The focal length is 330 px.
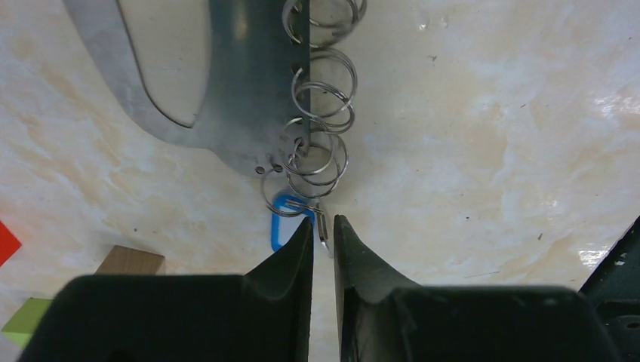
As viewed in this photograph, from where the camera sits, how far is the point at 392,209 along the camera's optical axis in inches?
6.29

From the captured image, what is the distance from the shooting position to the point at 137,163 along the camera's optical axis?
0.152 m

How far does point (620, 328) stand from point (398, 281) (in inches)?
8.18

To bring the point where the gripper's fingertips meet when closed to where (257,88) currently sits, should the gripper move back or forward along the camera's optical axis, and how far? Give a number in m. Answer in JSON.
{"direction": "back", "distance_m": 0.025}

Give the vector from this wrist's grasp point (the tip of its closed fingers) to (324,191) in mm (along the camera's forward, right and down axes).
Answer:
(5, -1, -15)

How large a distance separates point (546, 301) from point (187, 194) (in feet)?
0.520

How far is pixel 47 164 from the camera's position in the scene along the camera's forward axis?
0.511 feet

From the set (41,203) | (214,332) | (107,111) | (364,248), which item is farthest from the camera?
(41,203)

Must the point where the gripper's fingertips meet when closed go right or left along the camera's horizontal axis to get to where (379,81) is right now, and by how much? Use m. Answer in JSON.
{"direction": "right", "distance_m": 0.020}

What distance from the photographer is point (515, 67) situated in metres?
0.113

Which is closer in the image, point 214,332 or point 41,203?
point 214,332

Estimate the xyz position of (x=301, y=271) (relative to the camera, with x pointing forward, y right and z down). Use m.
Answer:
(0.086, -0.006, 0.024)

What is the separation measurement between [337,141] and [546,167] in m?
0.090

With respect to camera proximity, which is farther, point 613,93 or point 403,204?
point 403,204

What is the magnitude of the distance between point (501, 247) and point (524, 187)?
0.042 metres

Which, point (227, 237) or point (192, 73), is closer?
point (192, 73)

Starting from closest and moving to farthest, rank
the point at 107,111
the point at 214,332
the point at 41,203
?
the point at 214,332 < the point at 107,111 < the point at 41,203

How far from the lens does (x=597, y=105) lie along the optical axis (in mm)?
120

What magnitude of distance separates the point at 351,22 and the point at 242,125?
59 millimetres

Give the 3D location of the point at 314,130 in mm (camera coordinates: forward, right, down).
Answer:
(135, -4, -21)

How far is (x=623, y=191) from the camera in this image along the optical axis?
0.470ft

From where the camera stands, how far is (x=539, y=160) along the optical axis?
0.136 metres

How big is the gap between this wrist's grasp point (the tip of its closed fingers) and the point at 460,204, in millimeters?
65

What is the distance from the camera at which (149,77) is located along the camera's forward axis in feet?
0.409

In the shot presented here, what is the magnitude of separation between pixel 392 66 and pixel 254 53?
50 millimetres

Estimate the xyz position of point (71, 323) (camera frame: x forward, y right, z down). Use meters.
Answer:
(0.031, -0.024, 0.014)

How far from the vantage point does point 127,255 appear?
189mm
